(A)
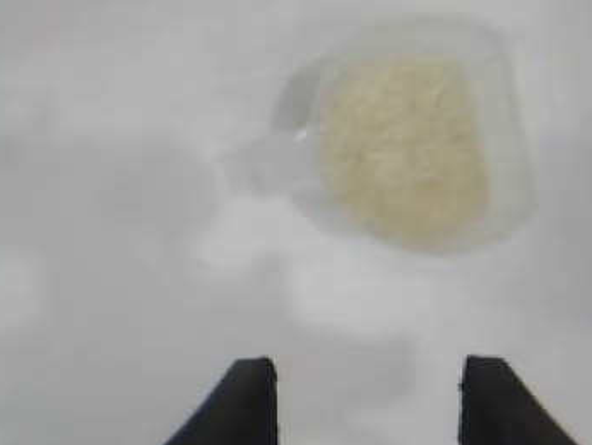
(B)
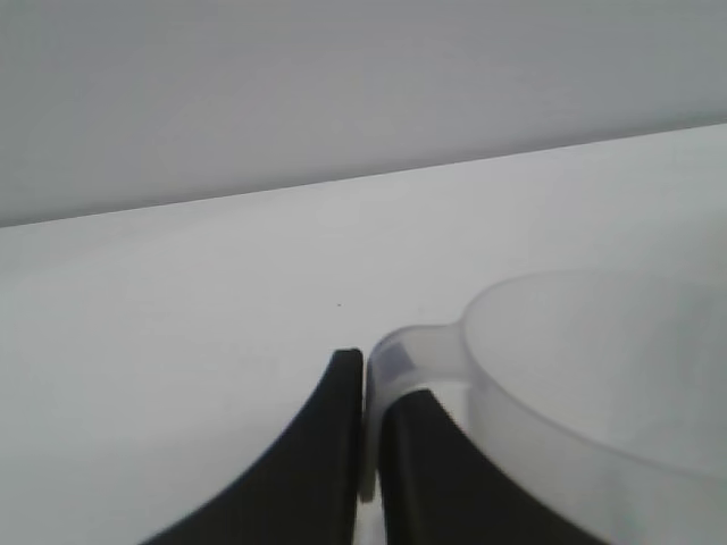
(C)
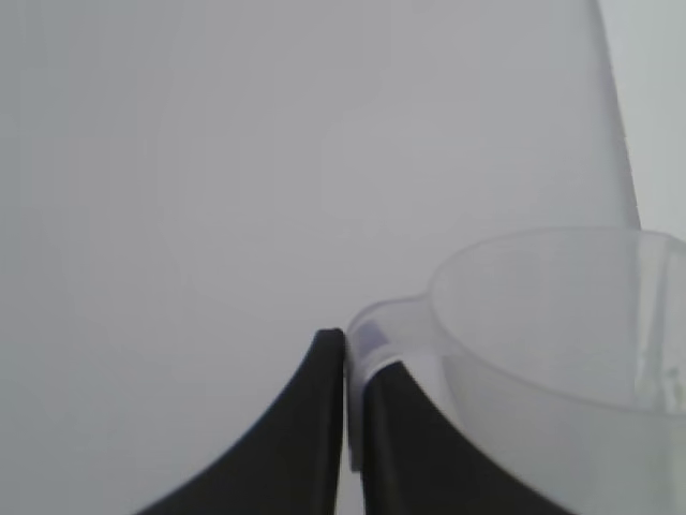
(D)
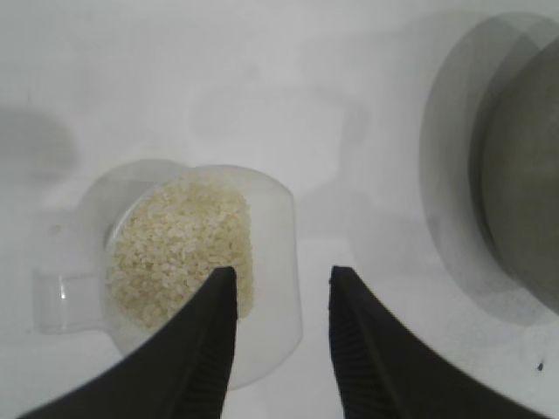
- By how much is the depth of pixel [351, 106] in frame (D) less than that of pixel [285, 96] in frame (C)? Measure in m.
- 0.163 meters
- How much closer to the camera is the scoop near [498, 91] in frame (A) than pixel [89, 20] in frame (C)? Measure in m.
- 0.092 meters
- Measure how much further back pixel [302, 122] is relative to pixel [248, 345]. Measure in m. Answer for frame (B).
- approx. 0.093 meters
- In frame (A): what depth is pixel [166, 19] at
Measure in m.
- approx. 0.320 meters
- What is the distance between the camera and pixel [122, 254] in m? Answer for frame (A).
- approx. 0.316 meters
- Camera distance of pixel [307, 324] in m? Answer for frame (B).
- approx. 0.250 meters
